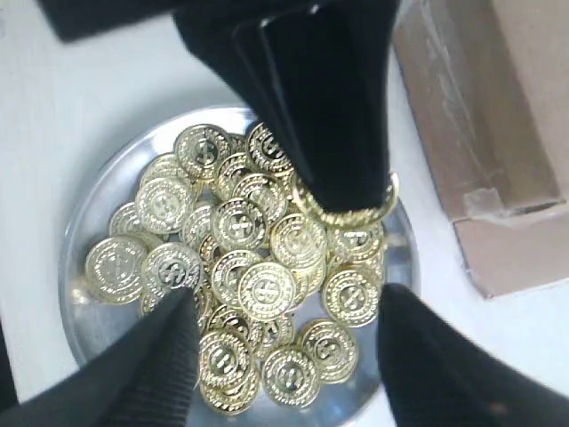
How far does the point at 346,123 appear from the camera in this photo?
0.11 meters

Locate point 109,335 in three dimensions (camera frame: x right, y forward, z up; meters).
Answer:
(-0.096, 0.244, -0.077)

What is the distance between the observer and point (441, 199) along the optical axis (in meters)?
0.27

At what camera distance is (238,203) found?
25.9cm

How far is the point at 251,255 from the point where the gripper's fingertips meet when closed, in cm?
13.7

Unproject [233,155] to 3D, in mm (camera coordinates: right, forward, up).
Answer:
(-30, 264, 25)

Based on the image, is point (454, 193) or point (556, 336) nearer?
point (454, 193)

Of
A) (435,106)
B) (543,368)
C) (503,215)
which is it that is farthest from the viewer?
(543,368)

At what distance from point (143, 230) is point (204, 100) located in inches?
3.46

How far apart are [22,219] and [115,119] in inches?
3.06

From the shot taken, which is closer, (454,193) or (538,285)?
(454,193)

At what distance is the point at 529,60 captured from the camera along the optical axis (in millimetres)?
181

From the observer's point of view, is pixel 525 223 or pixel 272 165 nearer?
pixel 525 223

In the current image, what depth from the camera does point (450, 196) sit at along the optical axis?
259mm

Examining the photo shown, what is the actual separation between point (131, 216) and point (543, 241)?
25.4 centimetres

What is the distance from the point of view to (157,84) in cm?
27.3

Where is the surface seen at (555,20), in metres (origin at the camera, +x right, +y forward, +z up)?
(0.113, 0.184, 0.073)

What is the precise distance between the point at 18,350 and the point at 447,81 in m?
0.28

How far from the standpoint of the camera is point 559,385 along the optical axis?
27.1 centimetres

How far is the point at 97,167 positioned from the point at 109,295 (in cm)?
7.6

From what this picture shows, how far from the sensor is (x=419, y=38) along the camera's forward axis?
0.815 ft

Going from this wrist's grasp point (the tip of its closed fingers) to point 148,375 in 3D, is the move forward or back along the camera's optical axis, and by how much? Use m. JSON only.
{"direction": "back", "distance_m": 0.043}

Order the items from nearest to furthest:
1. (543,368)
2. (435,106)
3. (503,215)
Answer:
(503,215)
(435,106)
(543,368)

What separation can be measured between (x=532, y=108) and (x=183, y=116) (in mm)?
179

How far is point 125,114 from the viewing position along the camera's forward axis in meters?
0.27

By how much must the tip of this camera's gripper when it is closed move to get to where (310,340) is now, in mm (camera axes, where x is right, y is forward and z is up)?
(14, 133, -49)

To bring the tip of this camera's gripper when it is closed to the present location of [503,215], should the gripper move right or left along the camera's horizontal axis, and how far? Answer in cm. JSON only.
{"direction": "right", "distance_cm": 10.5}
